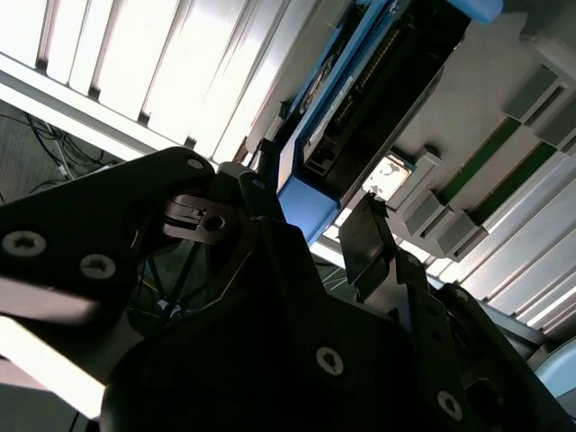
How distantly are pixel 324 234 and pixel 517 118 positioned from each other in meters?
0.171

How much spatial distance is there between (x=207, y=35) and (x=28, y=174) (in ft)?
4.223

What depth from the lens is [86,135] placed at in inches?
11.16

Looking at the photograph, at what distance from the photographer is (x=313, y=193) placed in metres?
0.125

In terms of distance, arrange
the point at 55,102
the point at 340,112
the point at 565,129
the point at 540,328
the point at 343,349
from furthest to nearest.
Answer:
the point at 540,328 > the point at 55,102 > the point at 565,129 > the point at 340,112 > the point at 343,349

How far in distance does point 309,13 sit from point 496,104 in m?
0.148

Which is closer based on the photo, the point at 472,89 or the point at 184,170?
the point at 184,170

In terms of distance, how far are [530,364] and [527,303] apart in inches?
2.76

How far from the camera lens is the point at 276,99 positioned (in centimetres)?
26.1

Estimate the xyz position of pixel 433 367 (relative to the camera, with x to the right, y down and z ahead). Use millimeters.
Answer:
(30, 32, 73)

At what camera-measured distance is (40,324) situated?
60 millimetres

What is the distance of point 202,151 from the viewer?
288 millimetres

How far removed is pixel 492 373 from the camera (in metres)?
0.096

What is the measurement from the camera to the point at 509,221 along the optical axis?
30.6 cm

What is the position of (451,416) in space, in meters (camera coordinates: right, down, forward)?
(0.030, 0.037, 0.064)

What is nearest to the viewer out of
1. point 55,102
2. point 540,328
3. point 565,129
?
point 565,129

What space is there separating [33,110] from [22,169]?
118.2cm

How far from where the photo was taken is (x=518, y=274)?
33.4 centimetres

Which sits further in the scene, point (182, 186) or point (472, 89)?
point (472, 89)

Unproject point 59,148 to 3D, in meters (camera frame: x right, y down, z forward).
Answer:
(-0.752, -0.217, 1.169)

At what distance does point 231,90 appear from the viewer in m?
0.263

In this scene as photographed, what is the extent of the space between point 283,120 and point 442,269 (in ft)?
0.702

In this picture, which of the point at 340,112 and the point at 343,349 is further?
the point at 340,112
